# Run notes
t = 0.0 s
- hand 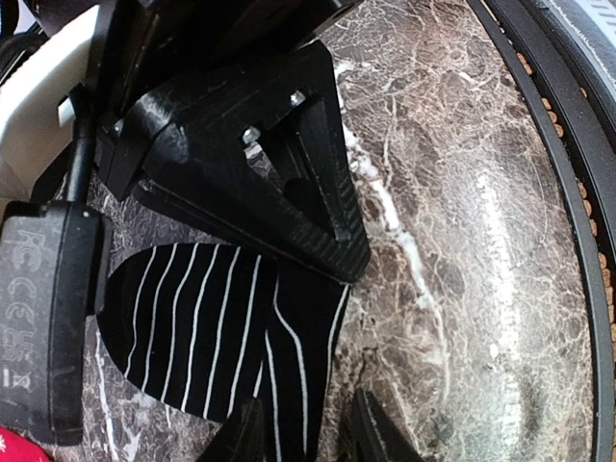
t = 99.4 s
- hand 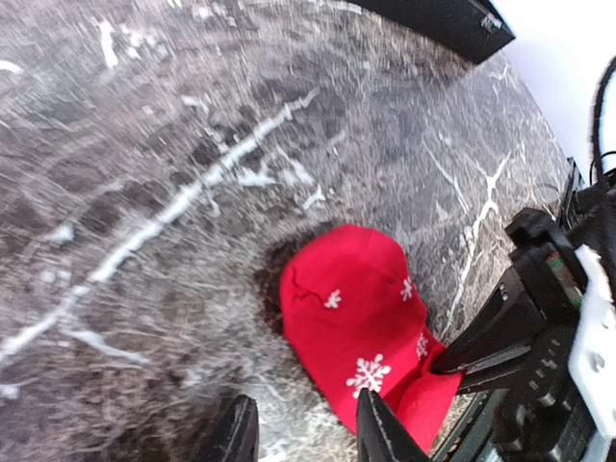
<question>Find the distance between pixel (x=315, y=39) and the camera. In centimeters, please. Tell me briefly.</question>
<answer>It's about 22.7 centimeters away.</answer>
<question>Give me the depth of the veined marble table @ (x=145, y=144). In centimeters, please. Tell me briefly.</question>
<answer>It's about 14.4 centimeters away.</answer>
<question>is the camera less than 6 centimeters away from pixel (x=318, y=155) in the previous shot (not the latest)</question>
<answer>no</answer>
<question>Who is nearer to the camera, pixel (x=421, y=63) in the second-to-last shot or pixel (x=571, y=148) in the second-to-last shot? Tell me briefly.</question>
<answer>Pixel (x=571, y=148) in the second-to-last shot is closest.</answer>
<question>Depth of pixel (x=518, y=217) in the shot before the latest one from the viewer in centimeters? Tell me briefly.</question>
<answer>11.3 centimeters from the camera.</answer>
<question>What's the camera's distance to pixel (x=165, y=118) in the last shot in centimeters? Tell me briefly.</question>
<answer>15.2 centimeters.</answer>
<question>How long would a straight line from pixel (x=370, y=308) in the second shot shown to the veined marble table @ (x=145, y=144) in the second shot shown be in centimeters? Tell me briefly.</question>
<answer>Roughly 13.8 centimeters.</answer>
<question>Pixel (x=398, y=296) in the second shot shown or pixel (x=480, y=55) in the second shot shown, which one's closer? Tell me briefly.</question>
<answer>It looks like pixel (x=398, y=296) in the second shot shown is nearer.</answer>
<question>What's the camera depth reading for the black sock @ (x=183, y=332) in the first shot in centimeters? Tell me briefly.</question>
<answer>That's 13.8 centimeters.</answer>
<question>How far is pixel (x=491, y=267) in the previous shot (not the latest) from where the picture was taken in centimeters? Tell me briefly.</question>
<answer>Pixel (x=491, y=267) in the previous shot (not the latest) sits about 11.1 centimeters away.</answer>
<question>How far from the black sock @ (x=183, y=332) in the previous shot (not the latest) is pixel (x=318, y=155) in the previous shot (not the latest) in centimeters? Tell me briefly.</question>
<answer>Approximately 9.7 centimeters.</answer>
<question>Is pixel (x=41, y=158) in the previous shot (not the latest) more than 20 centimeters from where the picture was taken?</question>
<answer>no</answer>
